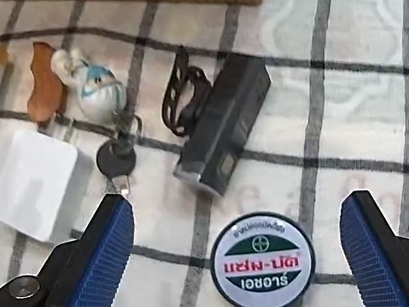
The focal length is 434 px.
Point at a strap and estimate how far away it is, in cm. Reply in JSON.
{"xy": [171, 102], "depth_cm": 23.1}
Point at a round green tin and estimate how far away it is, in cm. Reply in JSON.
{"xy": [264, 261], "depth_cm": 18.5}
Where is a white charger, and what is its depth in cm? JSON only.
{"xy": [36, 186], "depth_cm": 20.4}
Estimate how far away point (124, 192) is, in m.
0.220
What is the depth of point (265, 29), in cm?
25.0
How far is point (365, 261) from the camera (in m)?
0.091
